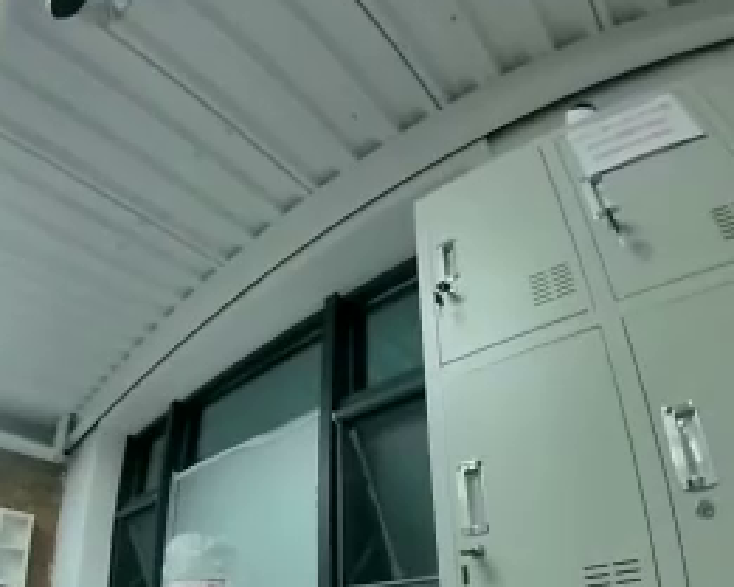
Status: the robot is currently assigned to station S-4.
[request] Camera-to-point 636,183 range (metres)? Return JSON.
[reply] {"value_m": 0.644}
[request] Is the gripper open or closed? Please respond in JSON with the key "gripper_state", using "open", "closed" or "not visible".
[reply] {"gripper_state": "not visible"}
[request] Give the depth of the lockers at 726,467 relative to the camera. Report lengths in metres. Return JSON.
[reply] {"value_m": 0.337}
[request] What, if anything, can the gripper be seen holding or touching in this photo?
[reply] The gripper cannot be seen holding or touching anything in this photo.
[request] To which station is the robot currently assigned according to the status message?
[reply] The robot is currently assigned to station S-4.
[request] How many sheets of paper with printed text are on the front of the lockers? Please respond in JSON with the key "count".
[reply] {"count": 1}
